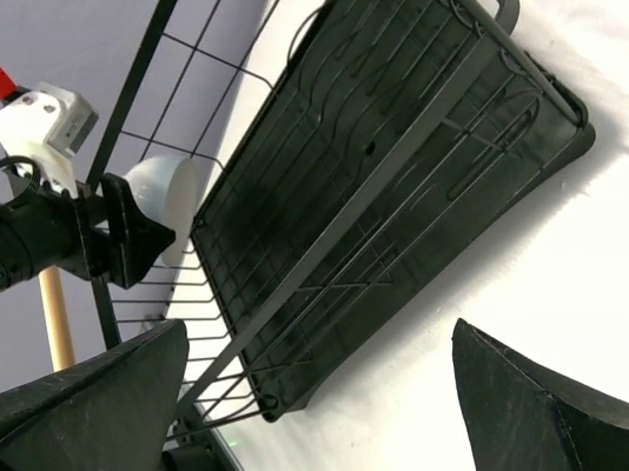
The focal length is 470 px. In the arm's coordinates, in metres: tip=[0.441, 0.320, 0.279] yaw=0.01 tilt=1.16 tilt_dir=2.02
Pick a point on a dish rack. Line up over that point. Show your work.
Dish rack: pixel (337, 164)
Spot straight below the gripper: (580, 325)
Error right in the picture ≈ -0.215 m
Error up in the picture ≈ 0.164 m
Picture right, in the arm's axes = (cos(yaw), sin(yaw)) = (cos(0.01), sin(0.01)) = (1.000, 0.010)
Picture up, in the arm's axes = (-sin(yaw), cos(yaw)) = (-0.010, 1.000)
Move = error right · picture right + error up · picture up = -0.215 · (1.000, 0.010) + 0.164 · (-0.010, 1.000) = (-0.217, 0.162) m
New position = tip + move = (0.441, 0.320) + (-0.217, 0.162) = (0.224, 0.482) m
Distance to move = √((-0.217)² + 0.162²) = 0.271 m
Lined up before moving (within 0.02 m)? 0.271 ≥ 0.02, so no
